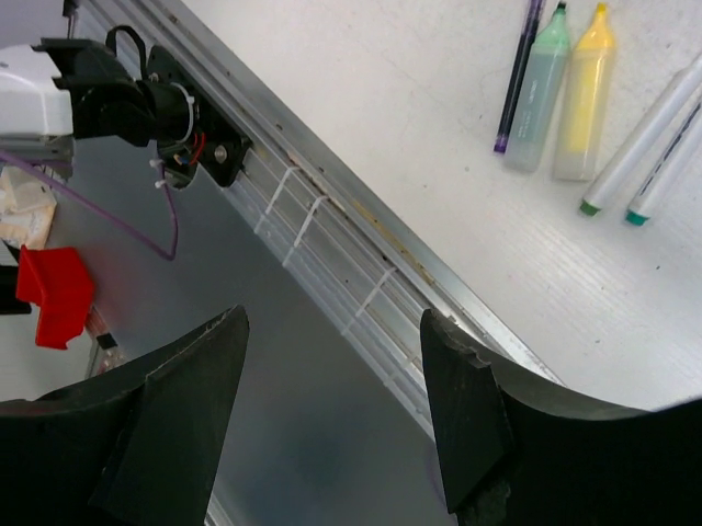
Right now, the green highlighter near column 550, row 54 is 235 mm from the gripper tips.
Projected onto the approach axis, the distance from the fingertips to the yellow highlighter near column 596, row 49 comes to 182 mm.
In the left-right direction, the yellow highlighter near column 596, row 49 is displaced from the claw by 152 mm to the right.
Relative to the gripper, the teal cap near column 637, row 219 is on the right.
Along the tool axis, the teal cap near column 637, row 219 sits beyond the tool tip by 109 mm.
